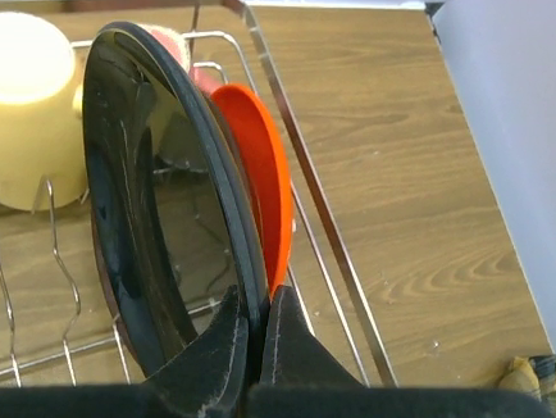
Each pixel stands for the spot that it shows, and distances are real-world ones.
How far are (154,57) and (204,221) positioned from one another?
57 mm

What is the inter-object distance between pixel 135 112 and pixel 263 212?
0.092m

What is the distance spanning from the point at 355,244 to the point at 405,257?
0.049 meters

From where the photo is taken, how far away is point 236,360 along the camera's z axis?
90 mm

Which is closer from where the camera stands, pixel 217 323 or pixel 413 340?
pixel 217 323

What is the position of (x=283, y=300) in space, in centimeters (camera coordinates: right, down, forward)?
(0.2, 2.4, 13.0)

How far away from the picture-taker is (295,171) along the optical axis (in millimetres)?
439

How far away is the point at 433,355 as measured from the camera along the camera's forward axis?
416 millimetres

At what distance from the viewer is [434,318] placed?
1.408 ft

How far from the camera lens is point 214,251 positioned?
0.579 feet

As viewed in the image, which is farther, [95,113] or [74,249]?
[74,249]

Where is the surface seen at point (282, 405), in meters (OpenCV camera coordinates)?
(0.000, 0.013, 0.033)

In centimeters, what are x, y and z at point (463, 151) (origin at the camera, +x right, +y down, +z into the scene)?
(18.7, -5.7, 50.8)

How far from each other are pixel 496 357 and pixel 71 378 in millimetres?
347

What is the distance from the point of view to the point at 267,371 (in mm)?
85

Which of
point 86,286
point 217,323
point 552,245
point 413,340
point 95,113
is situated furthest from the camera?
point 552,245

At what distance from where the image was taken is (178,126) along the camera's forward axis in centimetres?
16.7

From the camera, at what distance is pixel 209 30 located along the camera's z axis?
0.464 metres

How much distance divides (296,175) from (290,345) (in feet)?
1.134

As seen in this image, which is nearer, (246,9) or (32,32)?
(32,32)

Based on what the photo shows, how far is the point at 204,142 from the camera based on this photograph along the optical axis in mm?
124

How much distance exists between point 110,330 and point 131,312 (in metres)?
0.124

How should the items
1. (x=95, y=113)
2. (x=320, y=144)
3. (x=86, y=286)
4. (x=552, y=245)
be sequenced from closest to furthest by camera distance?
(x=95, y=113), (x=86, y=286), (x=320, y=144), (x=552, y=245)
